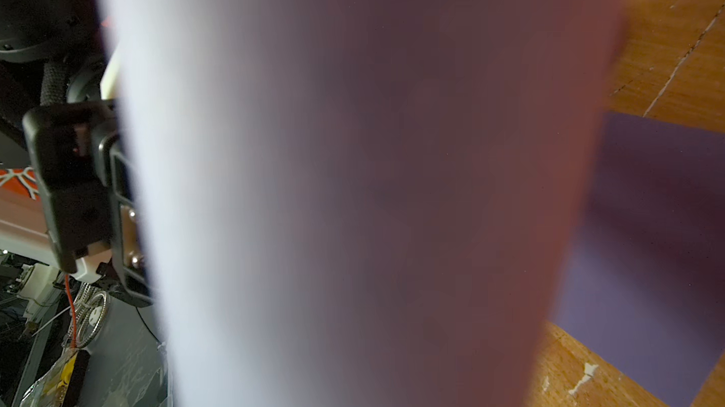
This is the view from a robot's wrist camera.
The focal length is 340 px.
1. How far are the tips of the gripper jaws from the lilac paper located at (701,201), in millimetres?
approx. 240 millimetres
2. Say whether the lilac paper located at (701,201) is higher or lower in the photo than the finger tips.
higher
